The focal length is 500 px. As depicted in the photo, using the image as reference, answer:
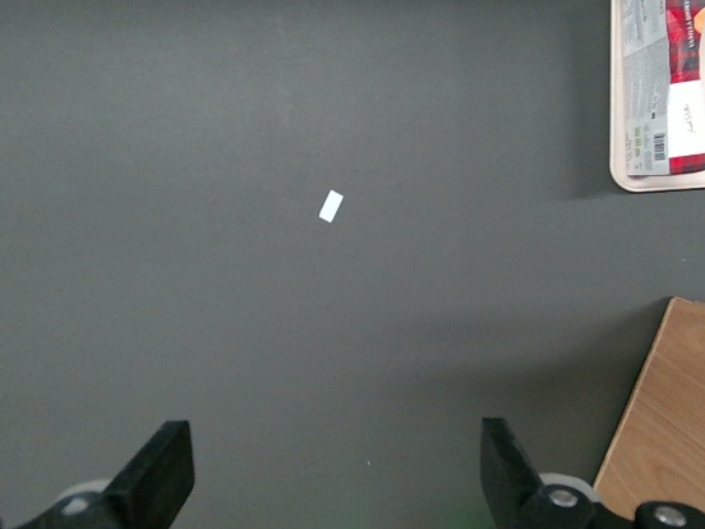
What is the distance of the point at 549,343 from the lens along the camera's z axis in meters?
0.64

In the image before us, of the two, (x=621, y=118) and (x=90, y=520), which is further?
(x=621, y=118)

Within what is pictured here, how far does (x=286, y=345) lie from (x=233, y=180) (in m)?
0.22

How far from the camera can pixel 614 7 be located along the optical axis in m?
0.57

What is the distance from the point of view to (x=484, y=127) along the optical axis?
599 mm

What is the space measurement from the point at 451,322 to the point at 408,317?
0.186 feet

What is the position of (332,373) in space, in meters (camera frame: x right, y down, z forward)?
(-0.026, 0.145, 0.661)

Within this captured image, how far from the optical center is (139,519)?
117 millimetres

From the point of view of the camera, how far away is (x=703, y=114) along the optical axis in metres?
0.49

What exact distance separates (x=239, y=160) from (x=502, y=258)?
35.4 cm

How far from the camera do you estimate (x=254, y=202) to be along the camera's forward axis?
630mm

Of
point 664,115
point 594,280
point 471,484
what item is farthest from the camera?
point 471,484

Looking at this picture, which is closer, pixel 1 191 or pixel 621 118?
pixel 621 118

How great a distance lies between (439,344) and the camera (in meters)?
0.65

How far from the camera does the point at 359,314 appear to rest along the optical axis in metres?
0.65

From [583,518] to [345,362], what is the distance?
57.0 cm

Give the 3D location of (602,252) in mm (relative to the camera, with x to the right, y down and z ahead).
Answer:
(316, -15, 615)

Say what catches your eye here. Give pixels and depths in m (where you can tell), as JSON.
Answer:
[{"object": "red cookie box", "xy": [671, 65], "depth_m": 0.494}, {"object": "beige tray", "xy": [697, 180]}]
